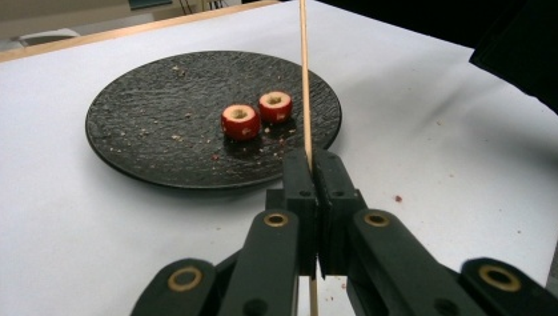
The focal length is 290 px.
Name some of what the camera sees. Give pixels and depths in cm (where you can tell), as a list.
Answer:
- skewer (304, 78)
- plate (163, 131): 23.2 cm

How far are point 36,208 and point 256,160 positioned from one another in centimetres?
14.5

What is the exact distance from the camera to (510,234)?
0.190m

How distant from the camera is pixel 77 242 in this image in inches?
6.67

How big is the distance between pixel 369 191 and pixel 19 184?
247mm

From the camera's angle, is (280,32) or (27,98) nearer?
(27,98)

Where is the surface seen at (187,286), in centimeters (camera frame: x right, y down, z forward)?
(-1.8, 2.5, 5.5)

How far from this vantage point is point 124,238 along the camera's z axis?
0.173 meters

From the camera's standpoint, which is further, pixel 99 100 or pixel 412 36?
pixel 412 36

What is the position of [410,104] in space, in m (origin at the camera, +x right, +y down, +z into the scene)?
(0.141, -0.057, 0.308)

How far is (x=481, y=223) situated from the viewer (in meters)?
0.195

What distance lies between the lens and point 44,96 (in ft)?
0.915

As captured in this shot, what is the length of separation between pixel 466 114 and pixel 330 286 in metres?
0.248

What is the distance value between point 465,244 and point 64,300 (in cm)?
23.1

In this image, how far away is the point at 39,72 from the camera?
311mm

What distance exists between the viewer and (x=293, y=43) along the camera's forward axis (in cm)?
41.6

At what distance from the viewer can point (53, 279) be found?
15.3 cm

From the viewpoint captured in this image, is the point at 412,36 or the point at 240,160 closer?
the point at 240,160
